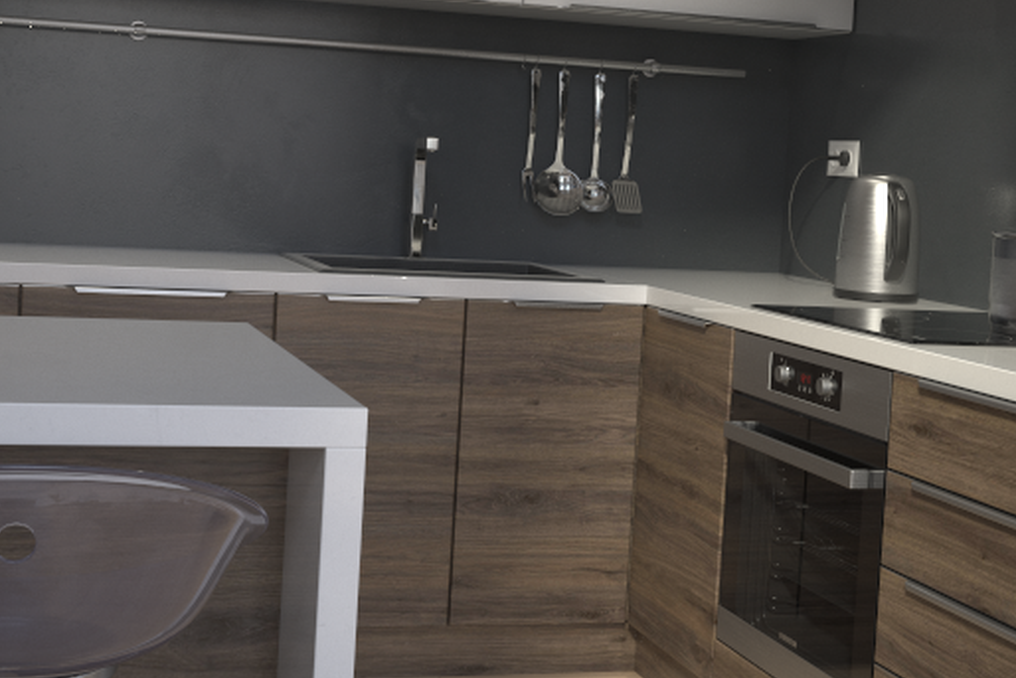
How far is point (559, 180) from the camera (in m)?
4.261
